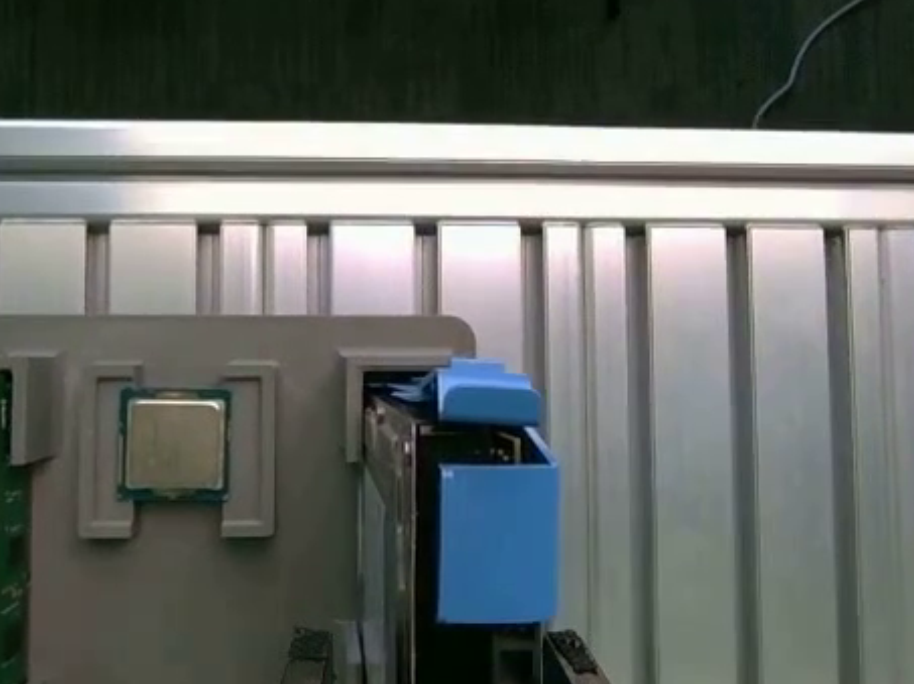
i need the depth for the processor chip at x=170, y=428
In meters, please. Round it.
Approx. 0.26m
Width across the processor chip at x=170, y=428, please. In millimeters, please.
Approx. 35mm
